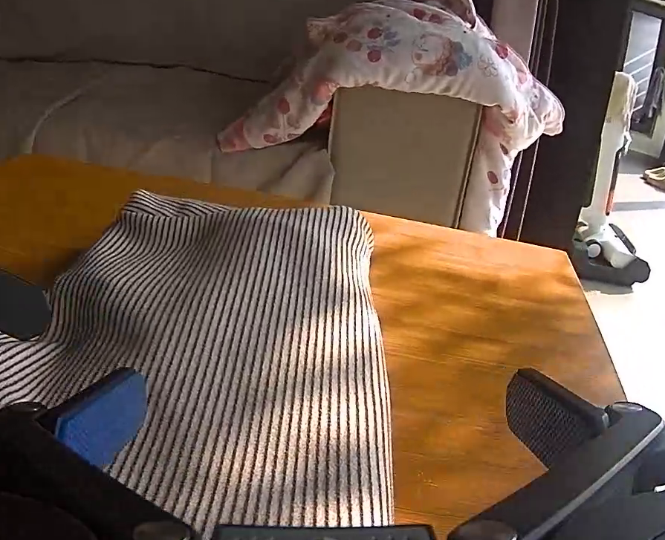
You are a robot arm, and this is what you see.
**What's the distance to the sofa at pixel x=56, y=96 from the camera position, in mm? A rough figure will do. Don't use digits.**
One thousand seventy-two millimetres.

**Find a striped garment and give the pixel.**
x=242, y=334

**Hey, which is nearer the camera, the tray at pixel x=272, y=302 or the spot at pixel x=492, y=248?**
Not visible.

